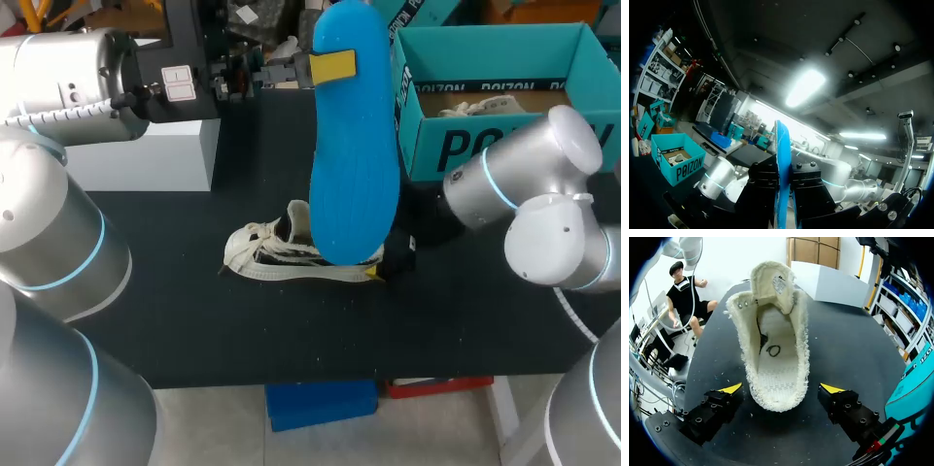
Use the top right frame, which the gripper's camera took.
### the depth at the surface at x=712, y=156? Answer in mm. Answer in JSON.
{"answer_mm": 1267}

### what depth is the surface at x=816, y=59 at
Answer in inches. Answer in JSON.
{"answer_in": 82.2}

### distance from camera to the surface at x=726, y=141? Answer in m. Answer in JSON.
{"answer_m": 1.314}

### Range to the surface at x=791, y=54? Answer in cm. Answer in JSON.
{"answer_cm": 235.6}

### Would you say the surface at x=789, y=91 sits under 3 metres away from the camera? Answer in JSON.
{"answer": false}

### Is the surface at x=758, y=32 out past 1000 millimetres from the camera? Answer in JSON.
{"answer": true}

